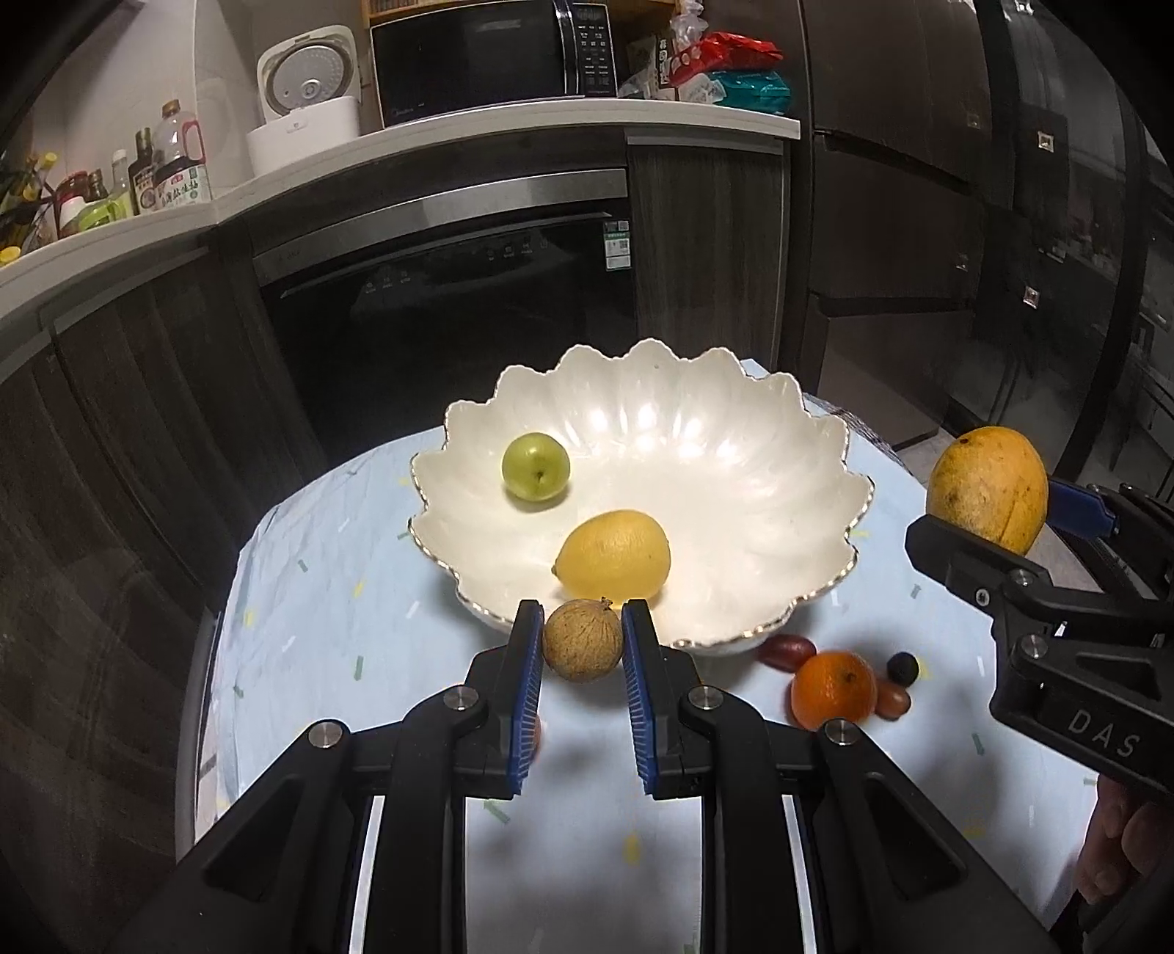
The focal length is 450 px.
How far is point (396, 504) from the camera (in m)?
0.350
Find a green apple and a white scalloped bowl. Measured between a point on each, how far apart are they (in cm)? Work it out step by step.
Green apple: at (536, 467), depth ≈ 30.5 cm
White scalloped bowl: at (770, 470), depth ≈ 31.6 cm
Gap across the image ≈ 17.2 cm
Depth gap = 31.6 - 30.5 = 1.1 cm
Distance = sqrt(gap across the image^2 + depth gap^2) = sqrt(17.2^2 + 1.1^2) = 17.2 cm
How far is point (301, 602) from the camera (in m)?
0.275
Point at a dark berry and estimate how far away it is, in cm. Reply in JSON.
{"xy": [902, 666], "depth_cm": 19.3}
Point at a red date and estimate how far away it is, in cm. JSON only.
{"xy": [785, 652], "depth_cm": 21.6}
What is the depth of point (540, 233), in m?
0.603
